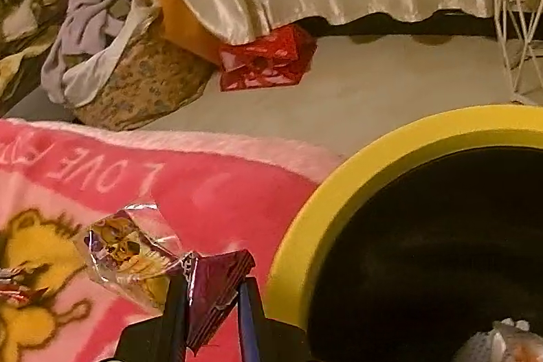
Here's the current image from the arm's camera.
> What's the distance to the yellow bin from the camera position in centimeters? Tell me briefly.
Looks like 25.6 cm.
> Measure longest side of the red bag @ 278,59. (in centimeters) Tell me briefly.
Around 34.1 cm long.
> Please tell me the depth of the blanket @ 34,183 as seen from the camera. (in centimeters) Answer in a sentence.
The blanket @ 34,183 sits about 45.0 cm away.
